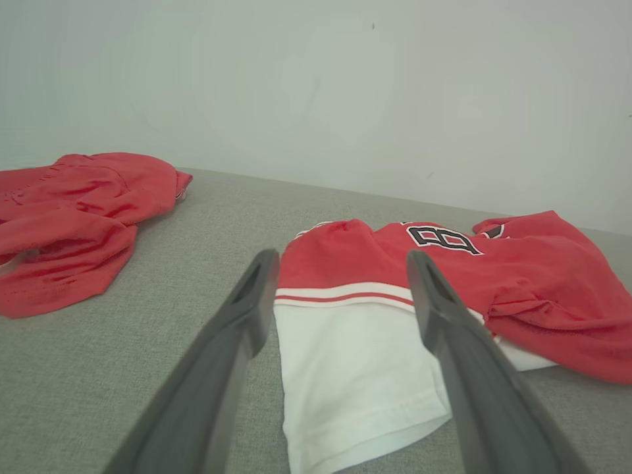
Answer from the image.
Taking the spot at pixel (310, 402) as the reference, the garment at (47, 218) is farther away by 0.051 meters.
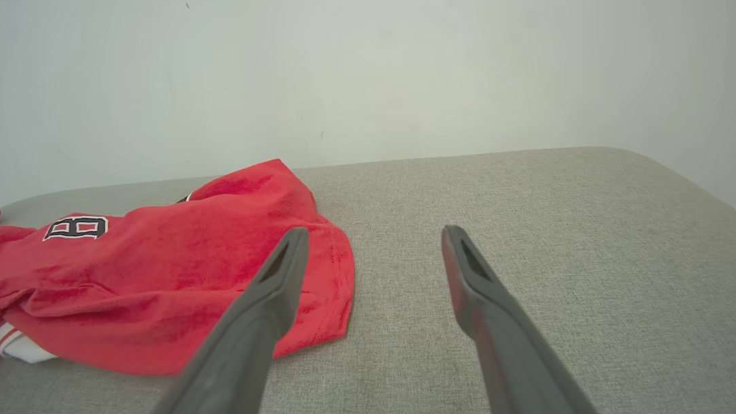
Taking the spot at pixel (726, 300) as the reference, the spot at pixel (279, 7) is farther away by 0.383 meters.
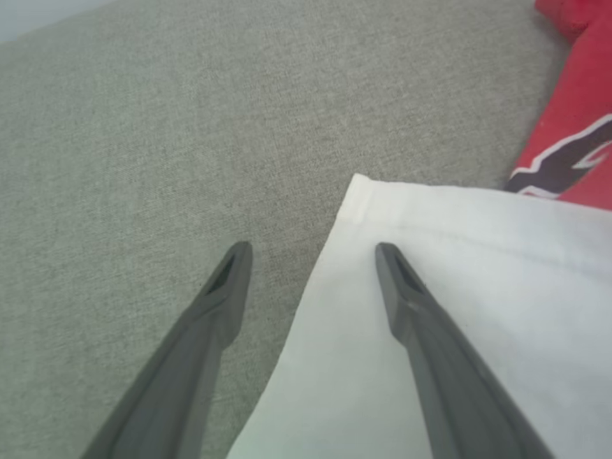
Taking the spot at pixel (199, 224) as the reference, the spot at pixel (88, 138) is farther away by 0.024 meters.
